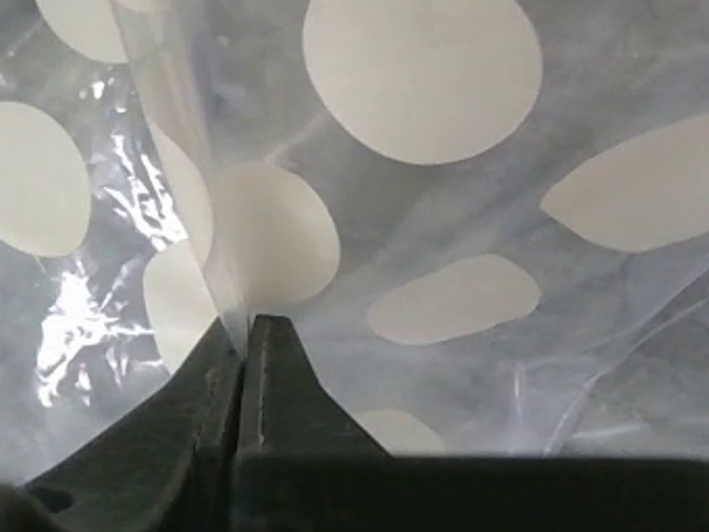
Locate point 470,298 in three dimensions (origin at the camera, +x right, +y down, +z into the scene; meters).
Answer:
(0.023, 0.006, 0.180)

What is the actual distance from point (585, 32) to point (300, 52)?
0.166ft

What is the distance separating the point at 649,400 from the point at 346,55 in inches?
3.69

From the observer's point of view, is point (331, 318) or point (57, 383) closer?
point (331, 318)

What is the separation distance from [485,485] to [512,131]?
0.14 meters

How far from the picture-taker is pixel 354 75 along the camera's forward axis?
0.16m

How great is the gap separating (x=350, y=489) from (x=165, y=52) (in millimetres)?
142

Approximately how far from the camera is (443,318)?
183mm

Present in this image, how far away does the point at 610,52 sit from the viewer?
15.8 centimetres

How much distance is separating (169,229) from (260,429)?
0.322ft

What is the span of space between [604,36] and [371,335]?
0.07m

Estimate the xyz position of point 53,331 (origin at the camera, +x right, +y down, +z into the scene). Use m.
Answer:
(-0.070, 0.015, 0.206)

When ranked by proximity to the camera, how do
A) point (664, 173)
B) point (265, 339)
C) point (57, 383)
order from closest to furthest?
point (265, 339)
point (664, 173)
point (57, 383)

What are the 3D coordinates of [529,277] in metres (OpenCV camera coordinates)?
(0.033, 0.002, 0.177)

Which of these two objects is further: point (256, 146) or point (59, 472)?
point (256, 146)

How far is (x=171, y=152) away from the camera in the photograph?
16.9cm

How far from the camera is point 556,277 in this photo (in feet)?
0.58

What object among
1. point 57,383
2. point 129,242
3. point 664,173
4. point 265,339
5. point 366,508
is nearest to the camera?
point 366,508

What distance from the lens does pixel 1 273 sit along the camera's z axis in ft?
0.67

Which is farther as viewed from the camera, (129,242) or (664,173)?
(129,242)

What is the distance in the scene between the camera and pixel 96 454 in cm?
8.7

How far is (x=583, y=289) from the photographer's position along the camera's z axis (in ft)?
0.58

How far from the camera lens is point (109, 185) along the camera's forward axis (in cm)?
18.5
